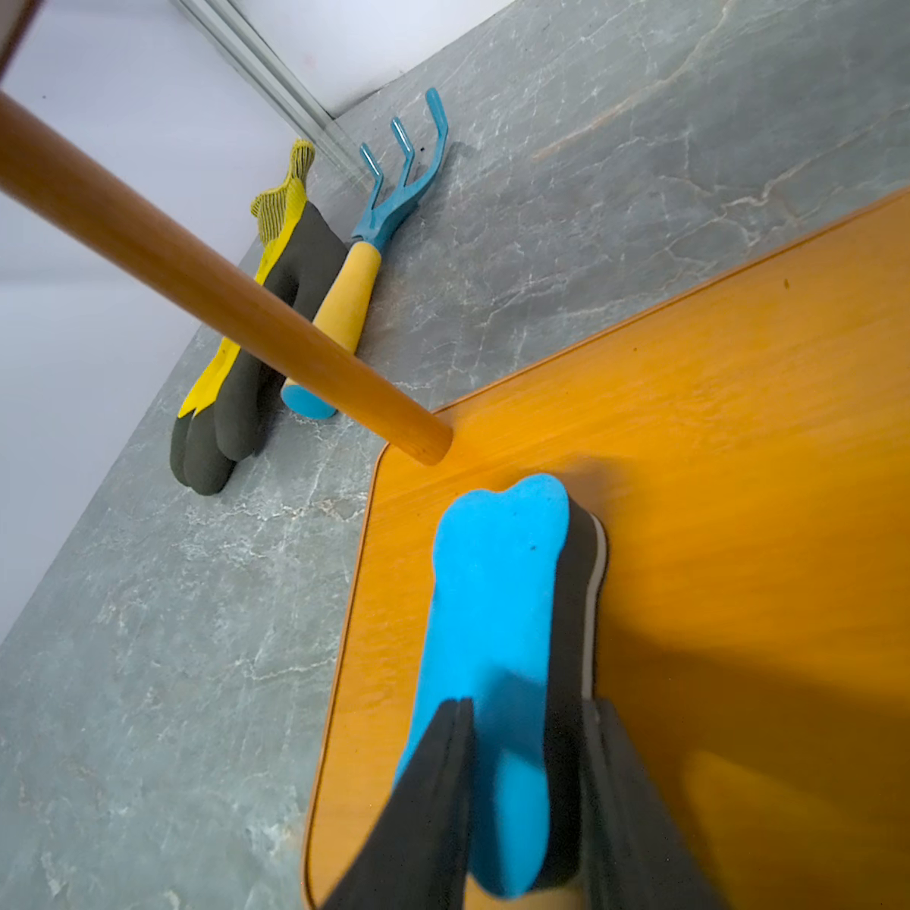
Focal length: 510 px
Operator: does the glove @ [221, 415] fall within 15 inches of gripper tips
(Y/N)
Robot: Y.
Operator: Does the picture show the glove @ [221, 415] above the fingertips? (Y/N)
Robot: Y.
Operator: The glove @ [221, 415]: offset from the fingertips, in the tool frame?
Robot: Left by 6.3 inches, down by 0.8 inches and forward by 7.3 inches.
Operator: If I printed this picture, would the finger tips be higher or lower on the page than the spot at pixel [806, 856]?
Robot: Higher.
